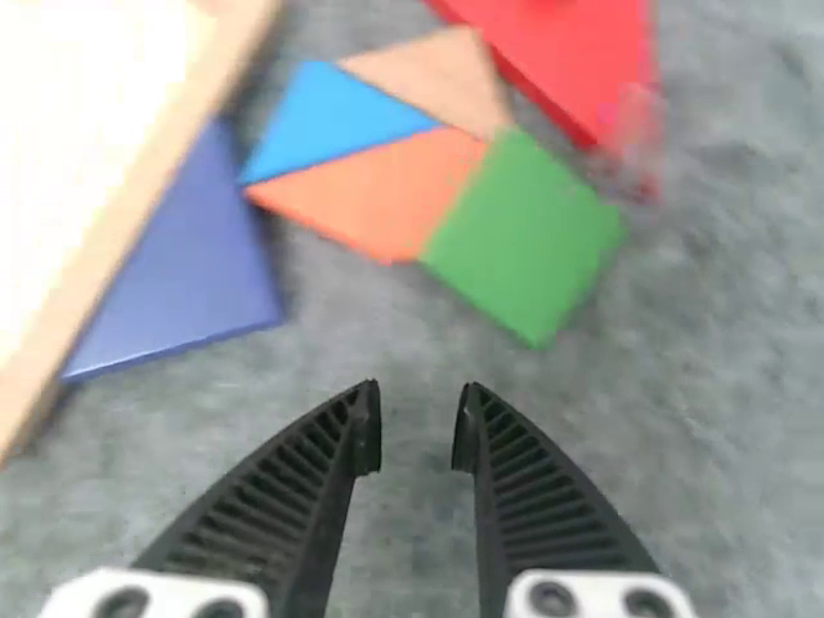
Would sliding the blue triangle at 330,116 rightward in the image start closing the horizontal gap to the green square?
yes
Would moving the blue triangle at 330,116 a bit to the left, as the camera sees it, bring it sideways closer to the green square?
no
